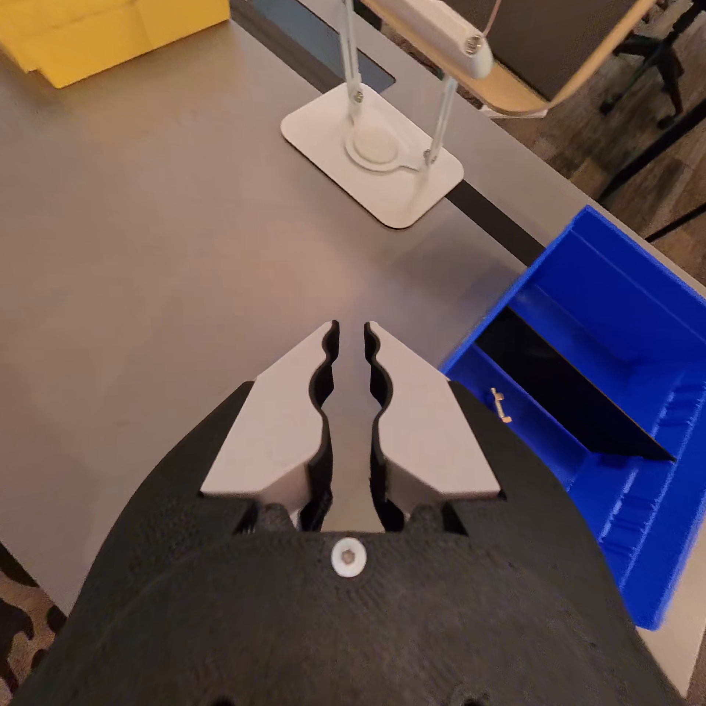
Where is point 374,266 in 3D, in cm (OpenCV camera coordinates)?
(2.7, -10.5, 36.1)

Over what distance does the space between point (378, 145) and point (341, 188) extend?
0.280 feet

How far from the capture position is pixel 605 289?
0.334 meters

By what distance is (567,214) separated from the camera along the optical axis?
43.6 centimetres

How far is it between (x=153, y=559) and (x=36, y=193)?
45.8 centimetres

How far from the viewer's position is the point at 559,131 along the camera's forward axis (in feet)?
5.218

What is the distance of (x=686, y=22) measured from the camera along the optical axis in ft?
4.800

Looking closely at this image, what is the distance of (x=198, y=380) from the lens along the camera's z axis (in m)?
0.292

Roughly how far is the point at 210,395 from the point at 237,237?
0.601 feet

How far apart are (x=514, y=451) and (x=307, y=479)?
5.1 cm

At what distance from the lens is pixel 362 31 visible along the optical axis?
1.591 feet

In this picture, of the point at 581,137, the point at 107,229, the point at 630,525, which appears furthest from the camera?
the point at 581,137

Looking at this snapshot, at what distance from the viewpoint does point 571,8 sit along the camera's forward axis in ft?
0.681

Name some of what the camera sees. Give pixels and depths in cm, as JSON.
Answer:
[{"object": "grey table", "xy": [153, 248], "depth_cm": 32.3}, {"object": "blue bin", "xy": [630, 516], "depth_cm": 25.1}, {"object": "black divider", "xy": [573, 393], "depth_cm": 28.8}]

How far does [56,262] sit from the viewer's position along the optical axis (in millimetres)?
303

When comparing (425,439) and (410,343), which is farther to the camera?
(410,343)

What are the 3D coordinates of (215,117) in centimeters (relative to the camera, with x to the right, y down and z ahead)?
(-18.0, -30.8, 38.8)

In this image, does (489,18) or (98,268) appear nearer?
(489,18)
